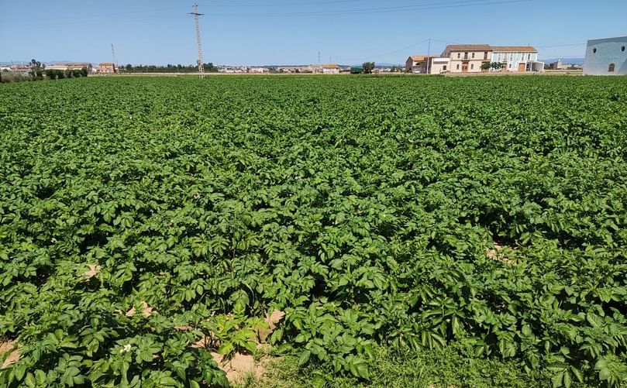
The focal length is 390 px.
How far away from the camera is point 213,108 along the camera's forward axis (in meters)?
18.0

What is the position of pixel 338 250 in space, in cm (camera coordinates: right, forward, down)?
(25, 402, 58)

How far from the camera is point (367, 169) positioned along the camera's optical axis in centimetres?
727

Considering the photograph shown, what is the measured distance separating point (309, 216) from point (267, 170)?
2490 mm

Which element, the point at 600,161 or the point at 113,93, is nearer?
the point at 600,161

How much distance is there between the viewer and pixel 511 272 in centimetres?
391

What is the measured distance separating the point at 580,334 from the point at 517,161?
16.6 ft

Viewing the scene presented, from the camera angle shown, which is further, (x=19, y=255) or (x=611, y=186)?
(x=611, y=186)

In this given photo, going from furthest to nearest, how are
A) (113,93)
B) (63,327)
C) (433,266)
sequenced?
(113,93) > (433,266) > (63,327)

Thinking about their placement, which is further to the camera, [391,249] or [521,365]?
[391,249]

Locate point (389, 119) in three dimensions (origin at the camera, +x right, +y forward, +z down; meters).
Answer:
(2.67, 13.73, -2.61)

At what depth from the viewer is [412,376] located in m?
3.24

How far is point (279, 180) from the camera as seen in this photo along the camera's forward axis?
6758 millimetres

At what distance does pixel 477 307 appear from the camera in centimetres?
336

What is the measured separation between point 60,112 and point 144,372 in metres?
17.6

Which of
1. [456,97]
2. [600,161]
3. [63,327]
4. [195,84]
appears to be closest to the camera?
[63,327]

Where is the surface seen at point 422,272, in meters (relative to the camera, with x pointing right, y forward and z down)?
(1.05, 3.78, 0.76)

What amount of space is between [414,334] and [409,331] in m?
0.05

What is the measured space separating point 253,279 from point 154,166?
419 centimetres

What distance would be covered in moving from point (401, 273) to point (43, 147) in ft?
28.3

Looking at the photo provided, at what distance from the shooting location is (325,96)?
79.7 feet

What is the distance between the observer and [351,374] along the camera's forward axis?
317 cm

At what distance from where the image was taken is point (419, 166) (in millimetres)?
7387
